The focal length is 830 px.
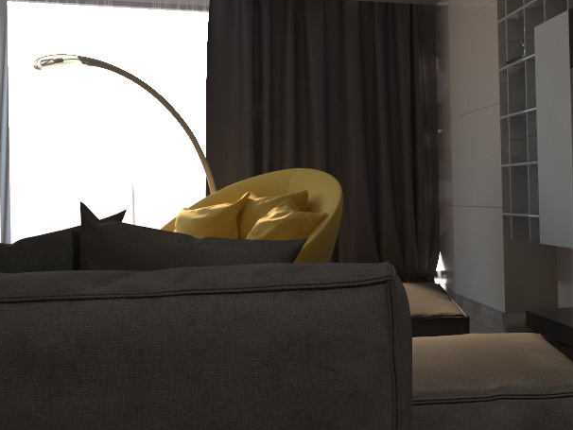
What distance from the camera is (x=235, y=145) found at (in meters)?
7.23

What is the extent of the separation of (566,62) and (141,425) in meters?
3.46

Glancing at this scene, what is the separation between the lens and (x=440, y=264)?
7669 millimetres

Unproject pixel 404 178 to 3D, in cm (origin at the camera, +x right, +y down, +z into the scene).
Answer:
(105, -33, 749)

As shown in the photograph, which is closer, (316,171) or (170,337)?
(170,337)

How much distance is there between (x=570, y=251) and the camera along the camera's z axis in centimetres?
517

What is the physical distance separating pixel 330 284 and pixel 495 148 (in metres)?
4.20

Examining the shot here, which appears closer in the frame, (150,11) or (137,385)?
(137,385)

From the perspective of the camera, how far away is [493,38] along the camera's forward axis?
542cm

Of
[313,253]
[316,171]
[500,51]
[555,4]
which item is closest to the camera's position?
[555,4]

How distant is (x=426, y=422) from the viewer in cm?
177

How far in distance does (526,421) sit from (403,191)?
583 cm

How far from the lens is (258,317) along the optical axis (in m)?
1.50

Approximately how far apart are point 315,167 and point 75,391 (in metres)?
5.91

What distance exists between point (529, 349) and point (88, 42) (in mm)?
5961

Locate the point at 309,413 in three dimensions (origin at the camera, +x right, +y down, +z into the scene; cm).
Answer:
(4, 34, 147)

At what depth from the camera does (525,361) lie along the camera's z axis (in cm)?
196

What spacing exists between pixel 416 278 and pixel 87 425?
648cm

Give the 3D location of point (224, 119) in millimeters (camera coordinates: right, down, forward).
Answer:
(-507, -808, 7226)

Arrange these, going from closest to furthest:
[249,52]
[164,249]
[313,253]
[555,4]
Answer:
[164,249] → [555,4] → [313,253] → [249,52]

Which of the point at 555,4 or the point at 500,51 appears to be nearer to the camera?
the point at 555,4

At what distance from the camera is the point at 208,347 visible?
4.90 feet

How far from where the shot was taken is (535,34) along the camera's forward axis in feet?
15.3
